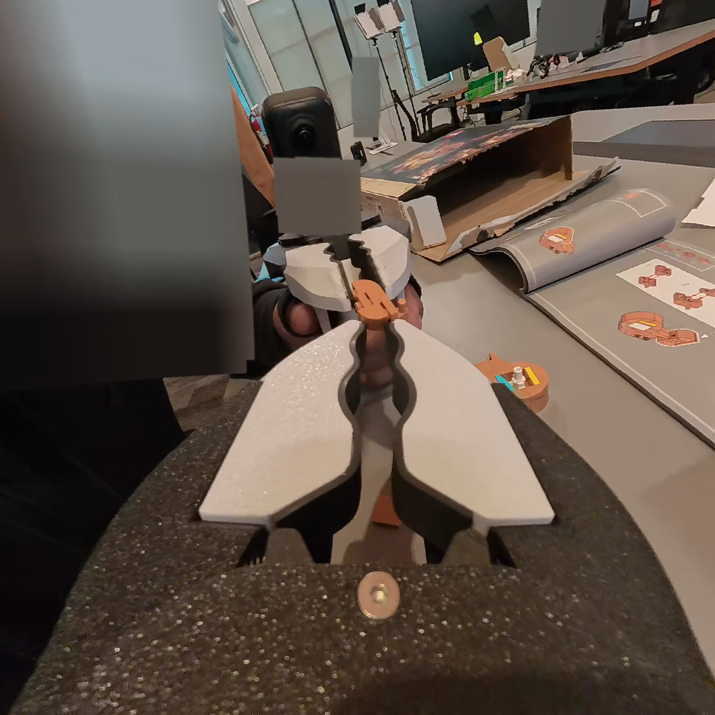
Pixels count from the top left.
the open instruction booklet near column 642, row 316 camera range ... 23.2 cm.
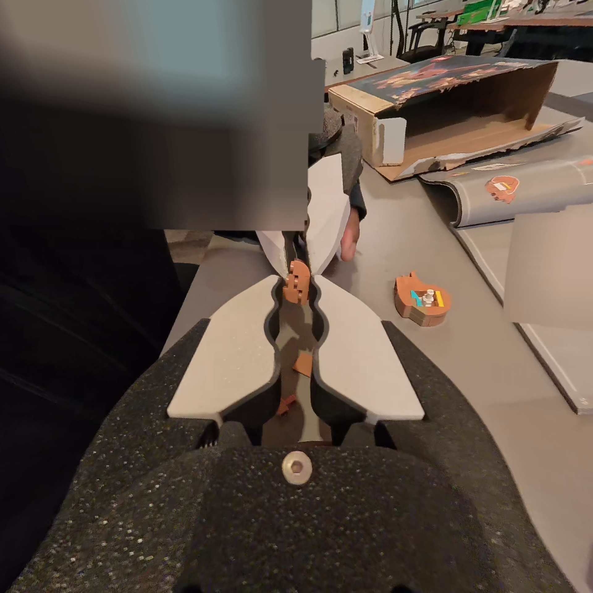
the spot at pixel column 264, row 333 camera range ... 8.8 cm.
